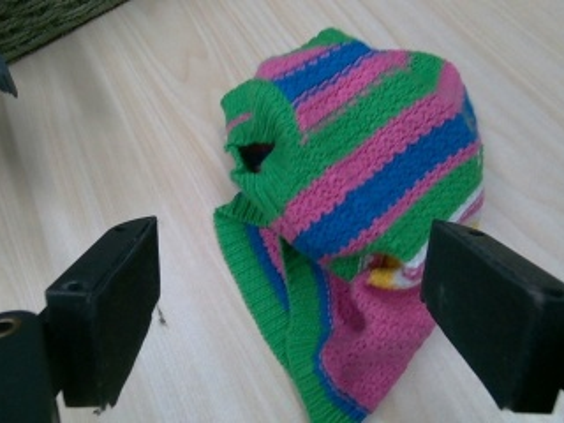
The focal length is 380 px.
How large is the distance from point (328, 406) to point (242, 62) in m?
0.215

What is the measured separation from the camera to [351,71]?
0.170m

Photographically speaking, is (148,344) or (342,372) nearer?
(342,372)

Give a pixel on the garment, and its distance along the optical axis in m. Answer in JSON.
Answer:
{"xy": [356, 185], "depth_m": 0.153}

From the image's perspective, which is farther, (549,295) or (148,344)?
(148,344)

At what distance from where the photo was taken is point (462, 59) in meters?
0.238

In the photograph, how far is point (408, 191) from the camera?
161 mm

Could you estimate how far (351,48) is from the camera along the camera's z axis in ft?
0.576

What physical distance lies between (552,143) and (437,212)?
0.329ft

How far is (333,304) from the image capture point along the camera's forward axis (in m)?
0.192

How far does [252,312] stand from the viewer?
200mm

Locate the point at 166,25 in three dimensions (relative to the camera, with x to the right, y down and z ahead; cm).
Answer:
(-8.9, -14.3, 28.6)

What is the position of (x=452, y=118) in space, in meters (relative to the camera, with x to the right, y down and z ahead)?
(0.072, -0.040, 0.169)

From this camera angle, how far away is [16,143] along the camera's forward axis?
0.266m

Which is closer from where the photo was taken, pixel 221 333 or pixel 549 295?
pixel 549 295

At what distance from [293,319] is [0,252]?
19.6 cm

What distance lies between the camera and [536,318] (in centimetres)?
6.7

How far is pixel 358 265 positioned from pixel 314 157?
0.053 m
